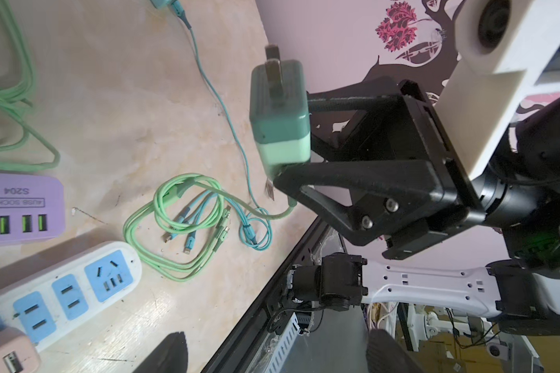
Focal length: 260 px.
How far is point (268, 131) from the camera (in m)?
0.119
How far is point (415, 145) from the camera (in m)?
0.148
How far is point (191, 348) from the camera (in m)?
0.335
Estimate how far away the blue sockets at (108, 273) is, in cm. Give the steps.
True size ≈ 3.4 cm
Edge pixels: (101, 258), (118, 292)
Size in the image = √((118 - 101)² + (292 - 258)²) = 38 px
Depth = focal length · true size / size in the image = 260 · 3.4 / 38 = 23.3 cm
